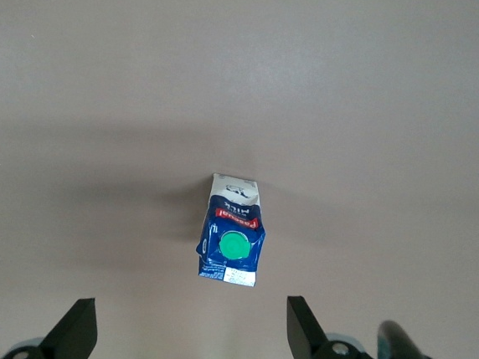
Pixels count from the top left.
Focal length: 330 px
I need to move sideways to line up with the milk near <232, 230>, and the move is 3.6 cm to the right.
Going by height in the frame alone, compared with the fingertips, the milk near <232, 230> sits higher.
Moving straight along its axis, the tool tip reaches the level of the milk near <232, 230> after 21.8 cm.
